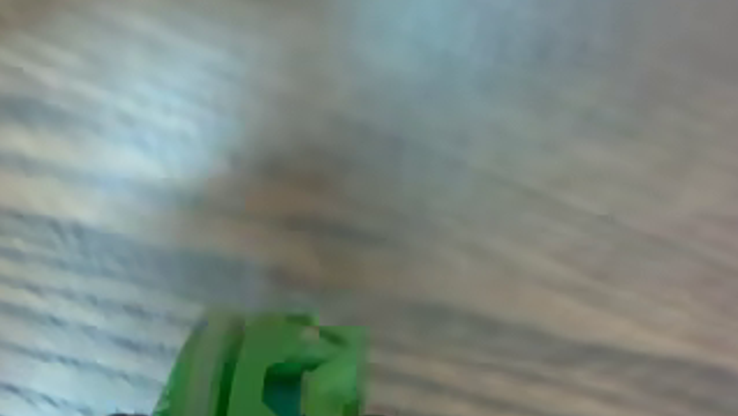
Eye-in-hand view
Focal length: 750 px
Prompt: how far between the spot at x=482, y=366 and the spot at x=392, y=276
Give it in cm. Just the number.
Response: 2.9

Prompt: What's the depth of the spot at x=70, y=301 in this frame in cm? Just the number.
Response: 16.0

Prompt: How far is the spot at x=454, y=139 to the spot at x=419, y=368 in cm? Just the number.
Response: 5.1

